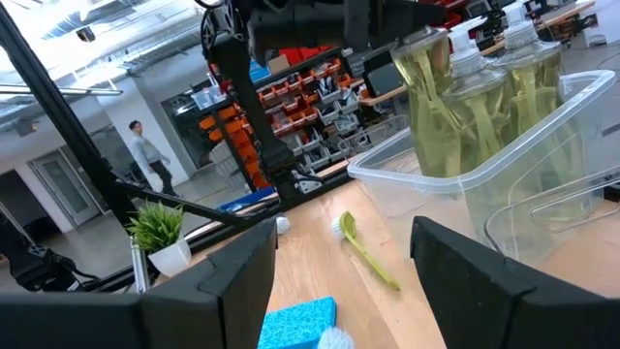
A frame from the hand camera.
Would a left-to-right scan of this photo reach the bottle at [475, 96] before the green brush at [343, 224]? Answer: no
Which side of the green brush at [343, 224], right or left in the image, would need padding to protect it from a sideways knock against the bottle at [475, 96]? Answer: right
